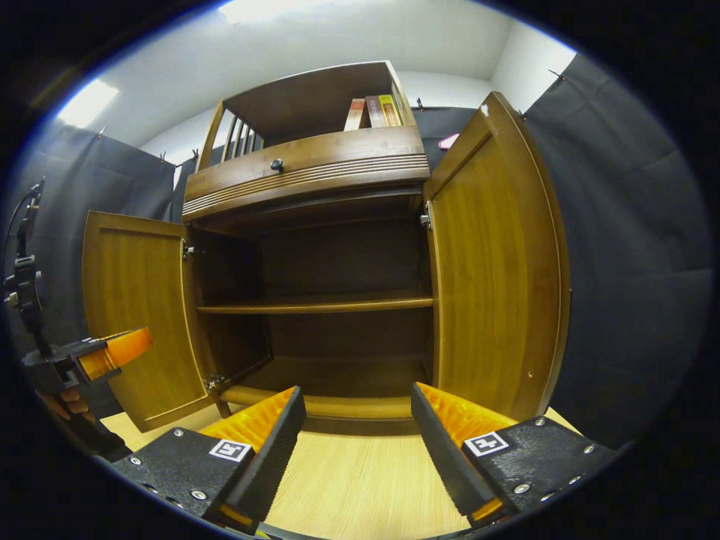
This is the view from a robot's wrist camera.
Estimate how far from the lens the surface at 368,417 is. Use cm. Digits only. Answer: 44.2
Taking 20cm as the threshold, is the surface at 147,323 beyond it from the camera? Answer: yep
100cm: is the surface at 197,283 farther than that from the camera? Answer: nope
